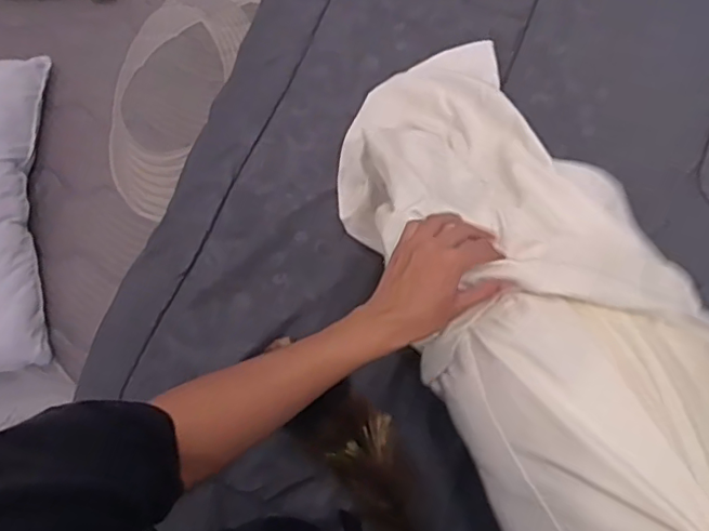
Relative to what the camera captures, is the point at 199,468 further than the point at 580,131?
No

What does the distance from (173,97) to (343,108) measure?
1.687 feet

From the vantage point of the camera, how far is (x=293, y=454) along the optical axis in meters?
0.732

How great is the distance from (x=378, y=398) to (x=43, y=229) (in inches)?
28.62

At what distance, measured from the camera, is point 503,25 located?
34.97 inches

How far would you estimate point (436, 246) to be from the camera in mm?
537

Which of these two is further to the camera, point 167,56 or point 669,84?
point 167,56

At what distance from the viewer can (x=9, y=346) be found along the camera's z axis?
979mm

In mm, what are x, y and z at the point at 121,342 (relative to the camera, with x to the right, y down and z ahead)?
(-308, 101, 791)

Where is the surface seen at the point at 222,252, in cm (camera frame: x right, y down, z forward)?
(-17.2, -1.8, 77.8)

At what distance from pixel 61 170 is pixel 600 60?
96.2cm

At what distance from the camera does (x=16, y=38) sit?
1134mm

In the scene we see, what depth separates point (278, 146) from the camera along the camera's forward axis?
0.821 meters

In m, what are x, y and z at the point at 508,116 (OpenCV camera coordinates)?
(0.190, -0.187, 0.759)

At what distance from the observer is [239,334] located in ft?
2.553

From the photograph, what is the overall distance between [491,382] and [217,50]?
949 mm

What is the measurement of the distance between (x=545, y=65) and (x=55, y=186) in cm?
88.9

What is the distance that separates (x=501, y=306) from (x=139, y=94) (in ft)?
3.041

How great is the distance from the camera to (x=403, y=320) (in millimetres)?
519

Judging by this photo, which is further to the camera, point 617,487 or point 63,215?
point 63,215

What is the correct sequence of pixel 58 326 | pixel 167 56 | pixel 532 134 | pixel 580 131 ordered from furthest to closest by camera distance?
pixel 167 56, pixel 58 326, pixel 580 131, pixel 532 134

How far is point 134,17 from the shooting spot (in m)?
1.194

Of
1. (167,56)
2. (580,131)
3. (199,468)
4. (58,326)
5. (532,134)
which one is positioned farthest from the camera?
(167,56)
